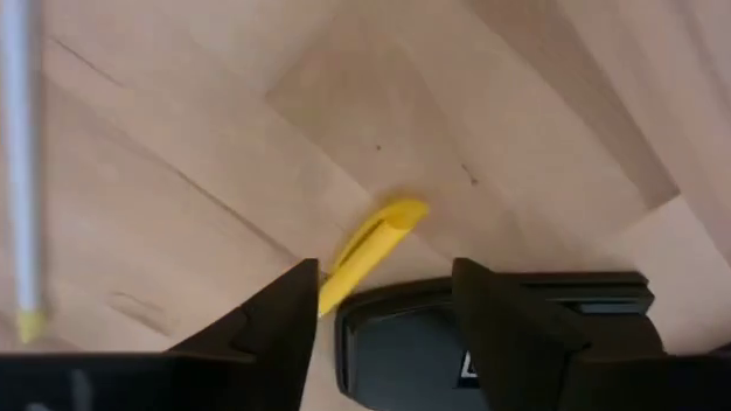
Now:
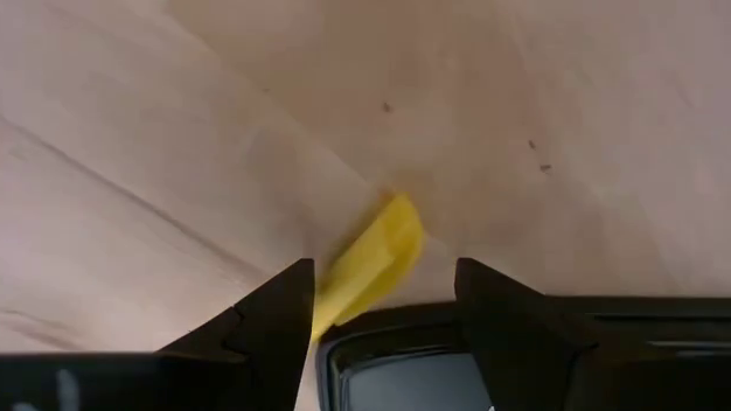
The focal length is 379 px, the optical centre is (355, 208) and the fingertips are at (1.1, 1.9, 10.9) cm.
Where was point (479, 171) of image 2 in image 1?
[434, 184]
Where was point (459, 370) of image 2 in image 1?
[436, 327]
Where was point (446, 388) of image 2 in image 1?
[426, 341]
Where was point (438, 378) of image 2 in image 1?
[420, 333]
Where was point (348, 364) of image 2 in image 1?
[356, 326]
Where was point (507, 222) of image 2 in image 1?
[456, 218]
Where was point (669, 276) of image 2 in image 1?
[571, 254]
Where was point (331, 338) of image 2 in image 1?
[345, 305]
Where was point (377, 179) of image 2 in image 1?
[373, 191]
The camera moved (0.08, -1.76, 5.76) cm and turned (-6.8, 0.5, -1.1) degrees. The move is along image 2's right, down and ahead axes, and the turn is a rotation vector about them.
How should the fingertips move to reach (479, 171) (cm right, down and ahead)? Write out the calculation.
Same point in image 1: (434, 184)
Lens distortion: small
Corrected for the turn = (434, 184) rotated by (6.8, -0.5, 1.1) degrees = (433, 140)
Shift in x = 433 - 479 = -46 px
Pixels from centre = 433 - 355 = 78 px
Depth = (focal length × move right - pixels from centre × move ahead) / shift = (379 × 0.08 - 78 × 5.76) / (-46) = (30.32 - 449.28) / (-46) = -418.96 / (-46) = 9.1 cm
Right of the camera = (x - centre x) × depth / focal length = (479 - 355) × 9.1 / 379 = 3.0 cm
Down from the camera = (y - centre y) × depth / focal length = (171 - 208) × 9.1 / 379 = -0.9 cm
From the fingertips = (right, down, depth) - fingertips = (3.0, -0.9, 9.1) - (1.1, 1.9, 10.9) = (1.9, -2.8, -1.8) cm
Between the fingers? no
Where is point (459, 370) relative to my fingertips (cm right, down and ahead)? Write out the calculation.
Same point in image 1: (436, 327)
Lens distortion: small
Corrected for the turn = (436, 327) rotated by (6.8, -0.5, 1.1) degrees = (428, 280)
Shift in y = 280 - 370 = -90 px
Pixels from centre = 280 - 208 = 72 px
Depth = (focal length × move down - pixels from centre × move ahead) / shift = (379 × (-1.76) - 72 × 5.76) / (-90) = (-667.04 - 414.72) / (-90) = -1081.76 / (-90) = 12.0 cm
Right of the camera = (x - centre x) × depth / focal length = (459 - 355) × 12.0 / 379 = 3.3 cm
Down from the camera = (y - centre y) × depth / focal length = (370 - 208) × 12.0 / 379 = 5.1 cm
From the fingertips = (right, down, depth) - fingertips = (3.3, 5.1, 12.0) - (1.1, 1.9, 10.9) = (2.2, 3.2, 1.1) cm
Between the fingers? no
